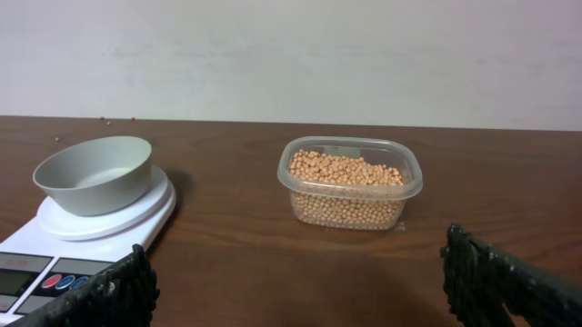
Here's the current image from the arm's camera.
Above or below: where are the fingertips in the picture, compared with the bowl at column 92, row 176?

Below.

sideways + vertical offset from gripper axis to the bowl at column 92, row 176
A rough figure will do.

Left 26 cm, down 10 cm.

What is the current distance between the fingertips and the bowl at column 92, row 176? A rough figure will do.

38 cm.

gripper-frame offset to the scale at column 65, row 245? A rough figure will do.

Left 23 cm, down 14 cm, forward 17 cm.

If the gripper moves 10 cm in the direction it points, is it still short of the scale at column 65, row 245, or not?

Yes.

